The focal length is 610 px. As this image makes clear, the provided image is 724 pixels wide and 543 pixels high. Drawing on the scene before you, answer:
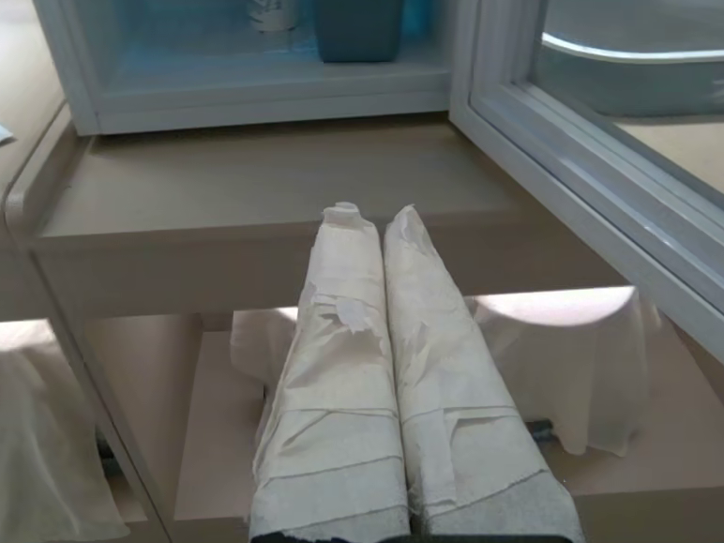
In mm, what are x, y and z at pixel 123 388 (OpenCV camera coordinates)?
(-260, 127, 645)

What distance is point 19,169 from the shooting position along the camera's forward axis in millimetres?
483

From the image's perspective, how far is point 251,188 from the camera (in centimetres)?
50.8

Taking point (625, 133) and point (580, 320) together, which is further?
point (580, 320)

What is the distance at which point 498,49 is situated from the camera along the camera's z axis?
46.6 centimetres

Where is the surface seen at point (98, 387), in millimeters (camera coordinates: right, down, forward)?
(-271, 119, 606)

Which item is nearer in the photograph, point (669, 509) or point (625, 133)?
point (625, 133)

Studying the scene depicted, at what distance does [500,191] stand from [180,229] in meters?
0.256

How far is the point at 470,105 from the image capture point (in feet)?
1.682

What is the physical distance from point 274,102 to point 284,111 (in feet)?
0.039

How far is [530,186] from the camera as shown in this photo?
45.2 cm

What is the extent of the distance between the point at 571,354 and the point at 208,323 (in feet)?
1.916

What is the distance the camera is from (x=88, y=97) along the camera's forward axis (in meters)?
0.526

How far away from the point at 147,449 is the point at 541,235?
1.677 feet

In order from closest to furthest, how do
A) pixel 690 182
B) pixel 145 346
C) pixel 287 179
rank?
pixel 690 182, pixel 287 179, pixel 145 346

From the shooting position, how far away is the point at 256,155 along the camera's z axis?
54.6cm

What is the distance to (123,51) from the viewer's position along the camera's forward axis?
57.5cm

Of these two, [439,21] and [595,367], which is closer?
[439,21]

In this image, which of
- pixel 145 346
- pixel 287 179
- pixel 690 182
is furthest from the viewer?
pixel 145 346

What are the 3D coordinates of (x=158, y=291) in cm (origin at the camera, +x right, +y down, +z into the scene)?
(-17.5, 1.7, 51.3)

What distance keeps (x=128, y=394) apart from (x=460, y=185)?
0.423 metres

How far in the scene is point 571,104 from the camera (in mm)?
452

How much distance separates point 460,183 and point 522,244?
0.071 meters
